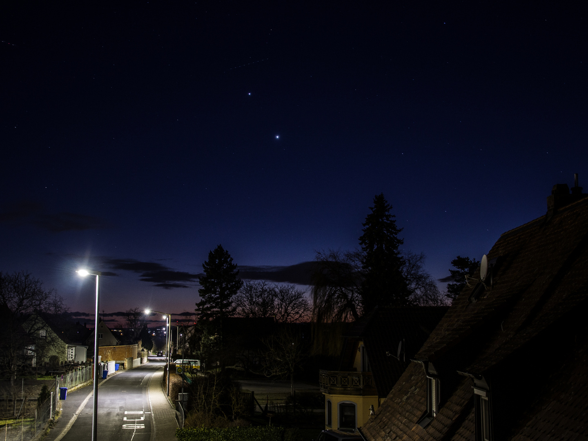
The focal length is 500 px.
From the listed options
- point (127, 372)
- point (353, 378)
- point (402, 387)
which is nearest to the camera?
point (402, 387)

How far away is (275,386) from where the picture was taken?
54.3 metres

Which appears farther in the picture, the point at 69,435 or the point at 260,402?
the point at 260,402

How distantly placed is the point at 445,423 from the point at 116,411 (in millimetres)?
29656

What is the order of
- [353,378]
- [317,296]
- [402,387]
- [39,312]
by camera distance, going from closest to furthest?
[402,387] < [353,378] < [317,296] < [39,312]

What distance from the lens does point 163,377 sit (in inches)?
1948

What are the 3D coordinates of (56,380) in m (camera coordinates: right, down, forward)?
(-17.40, 11.74, 36.94)

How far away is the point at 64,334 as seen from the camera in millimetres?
73482

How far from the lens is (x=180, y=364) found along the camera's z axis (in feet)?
188

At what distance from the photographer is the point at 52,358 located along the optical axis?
211 ft

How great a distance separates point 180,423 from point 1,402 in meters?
20.1

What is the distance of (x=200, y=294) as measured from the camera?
67.0 m

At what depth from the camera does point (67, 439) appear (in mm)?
25925

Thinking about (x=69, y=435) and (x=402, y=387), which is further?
(x=69, y=435)

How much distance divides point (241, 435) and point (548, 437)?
21333 mm

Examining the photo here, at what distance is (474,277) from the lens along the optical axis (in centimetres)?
1292

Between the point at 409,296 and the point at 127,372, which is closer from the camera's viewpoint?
the point at 409,296

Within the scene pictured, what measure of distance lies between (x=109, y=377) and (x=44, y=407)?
29292 mm

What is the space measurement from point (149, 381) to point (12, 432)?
23462 millimetres

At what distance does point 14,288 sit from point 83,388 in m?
15.6

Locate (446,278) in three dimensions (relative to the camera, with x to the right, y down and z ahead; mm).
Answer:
(15876, 6057, 51385)

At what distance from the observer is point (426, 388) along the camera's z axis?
36.2ft

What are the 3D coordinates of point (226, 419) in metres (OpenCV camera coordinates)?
(-3.67, 10.86, 27.21)
